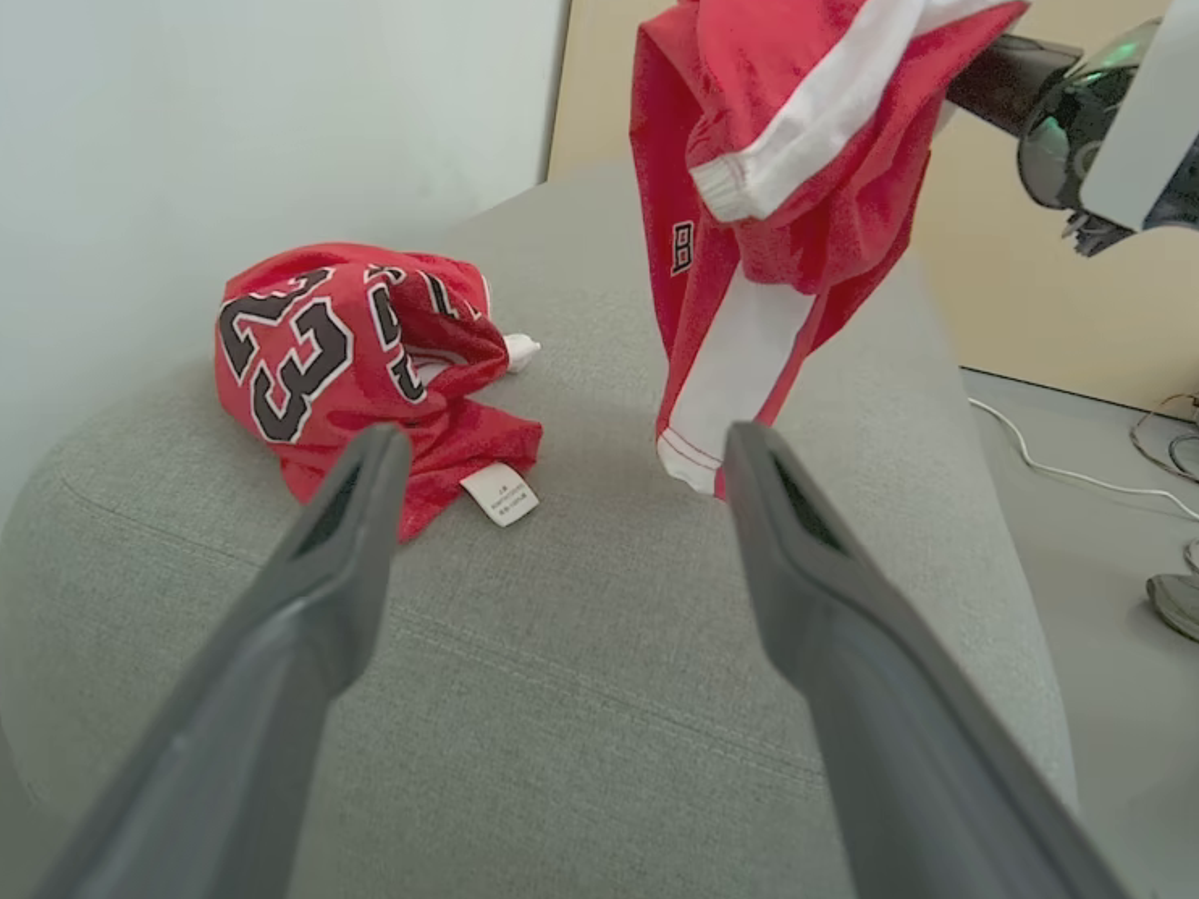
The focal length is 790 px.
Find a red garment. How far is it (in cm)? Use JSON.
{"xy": [813, 41], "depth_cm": 23.5}
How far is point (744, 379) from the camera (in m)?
0.297
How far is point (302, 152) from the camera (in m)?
0.883
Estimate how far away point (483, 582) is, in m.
0.352
